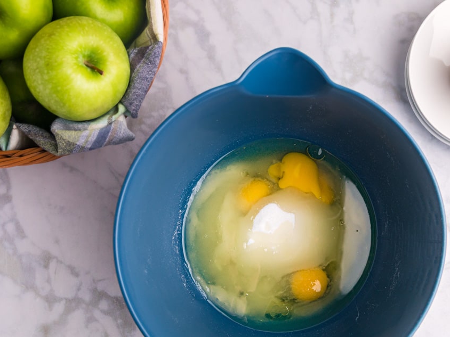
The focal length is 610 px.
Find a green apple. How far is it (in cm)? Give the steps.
Position in the image: (77, 68)
Edges: (29, 44), (123, 92)
Size in the image = sqrt((123 - 29)**2 + (92 - 44)**2) = 106 px
True size ~ 8.0 cm
Depth = focal length * true size / size in the image = 610 * 8.0 / 106 = 46.0 cm
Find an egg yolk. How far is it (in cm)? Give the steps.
Position in the image: (301, 175)
Edges: (276, 163), (333, 195)
Size in the image = sqrt((333 - 276)**2 + (195 - 163)**2) = 65 px
True size ~ 6.1 cm
Depth = focal length * true size / size in the image = 610 * 6.1 / 65 = 57.2 cm
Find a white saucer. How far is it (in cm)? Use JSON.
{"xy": [433, 129], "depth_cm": 54.6}
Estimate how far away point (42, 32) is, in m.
0.455
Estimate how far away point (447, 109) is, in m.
0.545
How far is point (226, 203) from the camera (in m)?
0.570
